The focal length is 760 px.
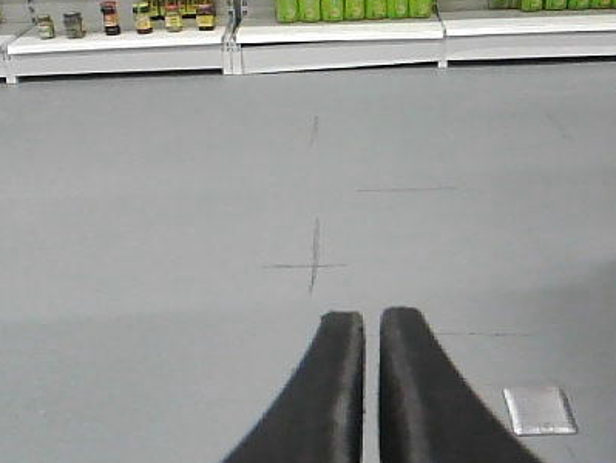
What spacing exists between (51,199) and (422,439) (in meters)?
2.417

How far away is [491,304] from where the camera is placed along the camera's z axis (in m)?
1.751

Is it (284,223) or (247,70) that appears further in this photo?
(247,70)

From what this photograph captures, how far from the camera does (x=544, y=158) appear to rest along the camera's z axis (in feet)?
7.915

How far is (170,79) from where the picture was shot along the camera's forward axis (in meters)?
3.315

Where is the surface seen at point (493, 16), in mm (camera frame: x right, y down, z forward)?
(843, -985, 3393)

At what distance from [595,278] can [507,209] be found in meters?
0.390

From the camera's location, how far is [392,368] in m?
0.103

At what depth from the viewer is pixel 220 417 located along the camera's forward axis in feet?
4.933

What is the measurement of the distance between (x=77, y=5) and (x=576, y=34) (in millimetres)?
2246

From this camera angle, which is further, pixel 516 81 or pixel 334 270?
pixel 516 81

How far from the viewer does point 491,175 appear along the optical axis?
2.337 m

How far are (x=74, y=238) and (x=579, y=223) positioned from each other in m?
1.373

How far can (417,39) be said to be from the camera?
3234 mm

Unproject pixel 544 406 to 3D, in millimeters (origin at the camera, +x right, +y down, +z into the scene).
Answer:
(448, 332, 1457)

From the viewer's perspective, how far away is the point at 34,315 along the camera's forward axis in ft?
6.036

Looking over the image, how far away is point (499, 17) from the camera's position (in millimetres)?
3368

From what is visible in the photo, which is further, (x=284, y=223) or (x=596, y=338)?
(x=284, y=223)

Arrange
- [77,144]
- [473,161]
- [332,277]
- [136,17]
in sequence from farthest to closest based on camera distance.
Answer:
[136,17]
[77,144]
[473,161]
[332,277]

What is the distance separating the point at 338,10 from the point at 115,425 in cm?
235.0

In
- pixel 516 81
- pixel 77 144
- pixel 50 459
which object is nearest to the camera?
pixel 50 459

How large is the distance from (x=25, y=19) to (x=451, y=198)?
2.379 m

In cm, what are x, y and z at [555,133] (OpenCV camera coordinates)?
(85.5, -34.0, 259.1)
